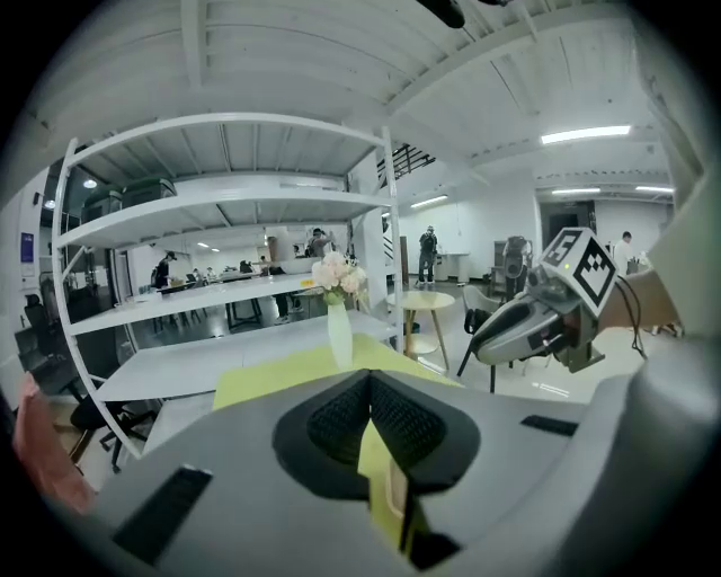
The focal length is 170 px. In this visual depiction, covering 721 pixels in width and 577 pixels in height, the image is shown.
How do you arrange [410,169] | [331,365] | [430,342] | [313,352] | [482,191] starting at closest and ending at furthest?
[331,365]
[313,352]
[430,342]
[482,191]
[410,169]

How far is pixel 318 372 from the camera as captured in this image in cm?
50.7

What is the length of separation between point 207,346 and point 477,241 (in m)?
5.113

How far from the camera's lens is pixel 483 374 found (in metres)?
1.296

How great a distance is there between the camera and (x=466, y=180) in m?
3.556

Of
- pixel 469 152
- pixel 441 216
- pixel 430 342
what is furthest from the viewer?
pixel 441 216

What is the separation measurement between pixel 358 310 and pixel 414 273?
4.334 m

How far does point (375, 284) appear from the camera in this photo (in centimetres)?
152.8

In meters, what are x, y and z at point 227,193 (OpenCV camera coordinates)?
(-0.563, -0.395, 0.539)

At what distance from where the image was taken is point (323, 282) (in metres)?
0.413

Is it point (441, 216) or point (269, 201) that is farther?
point (441, 216)

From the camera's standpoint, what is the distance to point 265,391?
41.2cm

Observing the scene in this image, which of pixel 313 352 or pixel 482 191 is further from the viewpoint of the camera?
pixel 482 191

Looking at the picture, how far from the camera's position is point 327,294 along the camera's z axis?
1.471 ft

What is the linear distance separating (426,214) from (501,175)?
2338mm

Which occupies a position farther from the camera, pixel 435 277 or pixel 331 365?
pixel 435 277

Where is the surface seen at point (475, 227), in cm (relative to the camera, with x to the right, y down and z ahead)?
(283.8, -155.4, 370.4)

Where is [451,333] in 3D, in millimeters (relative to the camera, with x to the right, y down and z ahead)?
(1177, 597, 2099)

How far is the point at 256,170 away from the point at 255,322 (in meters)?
2.160

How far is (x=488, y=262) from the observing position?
3610 mm

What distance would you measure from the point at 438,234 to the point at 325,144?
14.764 ft

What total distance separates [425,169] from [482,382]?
4338mm

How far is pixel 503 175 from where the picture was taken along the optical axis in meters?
2.832
